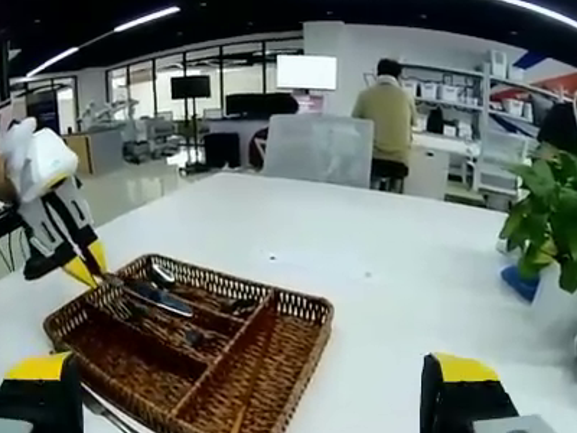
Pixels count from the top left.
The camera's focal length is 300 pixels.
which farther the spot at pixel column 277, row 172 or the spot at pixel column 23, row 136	the spot at pixel column 277, row 172
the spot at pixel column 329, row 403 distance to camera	12.2 inches
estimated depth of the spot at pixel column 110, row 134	175.1 inches
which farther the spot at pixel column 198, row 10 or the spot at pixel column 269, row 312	the spot at pixel column 198, row 10
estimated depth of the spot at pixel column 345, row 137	46.2 inches
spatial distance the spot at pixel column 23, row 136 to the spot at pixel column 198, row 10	213.2 inches
